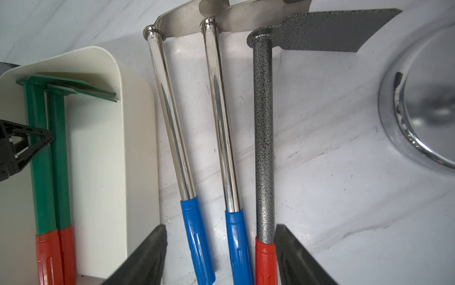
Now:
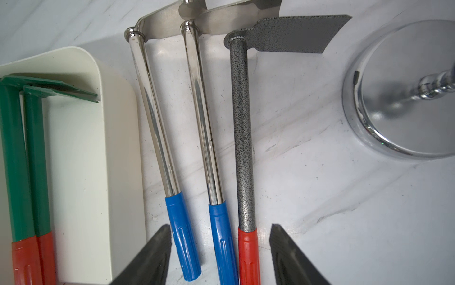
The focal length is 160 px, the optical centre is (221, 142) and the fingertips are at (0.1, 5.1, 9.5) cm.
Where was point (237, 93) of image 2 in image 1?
[260, 95]
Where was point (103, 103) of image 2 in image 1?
[123, 102]
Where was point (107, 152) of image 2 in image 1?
[126, 153]
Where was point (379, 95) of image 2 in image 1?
[422, 99]
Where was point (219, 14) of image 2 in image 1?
[241, 10]
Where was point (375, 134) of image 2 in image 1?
[417, 143]
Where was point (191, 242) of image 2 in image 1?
[206, 247]
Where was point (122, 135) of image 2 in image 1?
[140, 136]
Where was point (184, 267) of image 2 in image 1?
[199, 272]
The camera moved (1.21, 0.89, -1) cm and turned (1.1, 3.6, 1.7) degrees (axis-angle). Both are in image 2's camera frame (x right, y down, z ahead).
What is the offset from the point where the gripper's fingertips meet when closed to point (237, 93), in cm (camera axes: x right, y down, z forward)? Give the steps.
Match in image 1: (260, 95)
Lens distortion: small
Without the rotation = (260, 95) rotated by (-1.1, -3.6, -1.7) degrees = (248, 98)
Parallax in x = 248 - 237 = 11 px
Pixels from centre = 248 - 221 = 27 px
Depth = (focal length * move right - pixels from centre * move ahead) / parallax = (160 * 1.21 - 27 * (-1)) / 11 = (193.6 - (-27)) / 11 = 220.6 / 11 = 20.1 cm
Right of the camera ~ 2.0 cm
Down from the camera ~ -5.8 cm
Offset = (right, down, depth) - fingertips = (2.0, -5.8, 20.1) - (0.1, 5.1, 9.5) = (1.9, -10.9, 10.6) cm
Is that point where the fingertips would close? no
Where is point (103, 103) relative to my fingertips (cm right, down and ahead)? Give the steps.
Match in image 1: (123, 102)
Lens distortion: small
Without the rotation = (123, 102) rotated by (-1.1, -3.6, -1.7) degrees = (108, 107)
Parallax in x = 108 - 103 = 5 px, too small to triangulate
Estimated depth ~ 18.7 cm
Right of the camera ~ -13.8 cm
Down from the camera ~ -4.3 cm
Offset = (right, down, depth) - fingertips = (-13.8, -4.3, 18.7) - (0.1, 5.1, 9.5) = (-13.9, -9.4, 9.2) cm
Is that point where the fingertips would close? no
